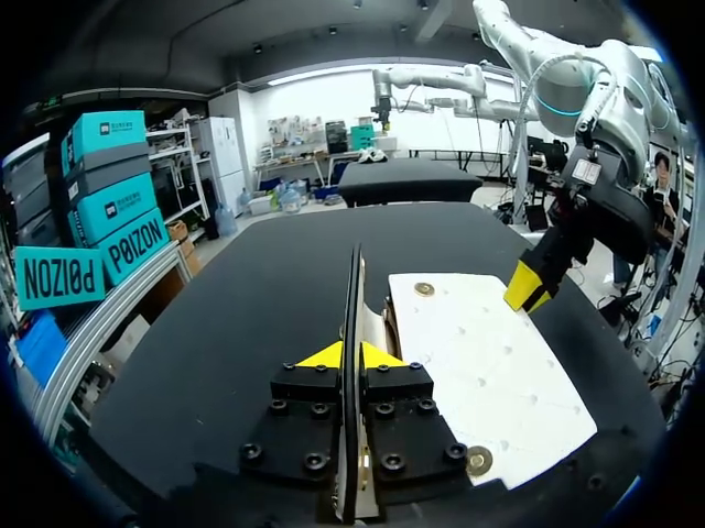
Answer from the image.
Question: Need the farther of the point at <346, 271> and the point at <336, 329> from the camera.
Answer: the point at <346, 271>

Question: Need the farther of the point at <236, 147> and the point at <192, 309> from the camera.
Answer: the point at <236, 147>

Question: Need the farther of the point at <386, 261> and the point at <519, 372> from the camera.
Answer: the point at <386, 261>

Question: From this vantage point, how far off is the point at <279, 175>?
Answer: ~4.382 m

